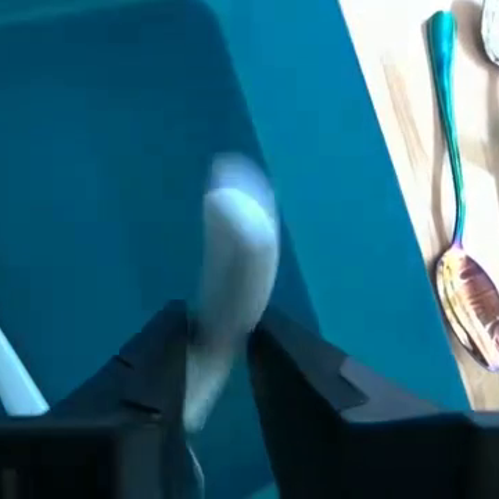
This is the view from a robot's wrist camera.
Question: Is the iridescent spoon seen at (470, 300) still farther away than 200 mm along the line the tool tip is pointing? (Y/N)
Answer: N

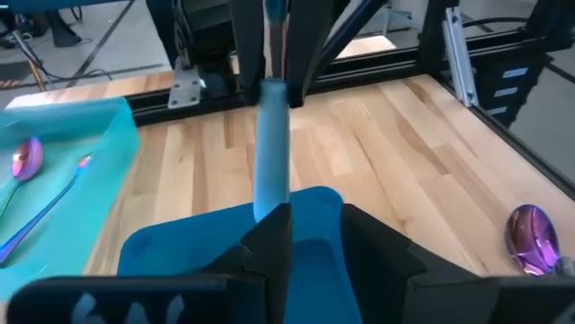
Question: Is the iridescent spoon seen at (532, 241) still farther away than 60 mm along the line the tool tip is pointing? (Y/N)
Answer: Y

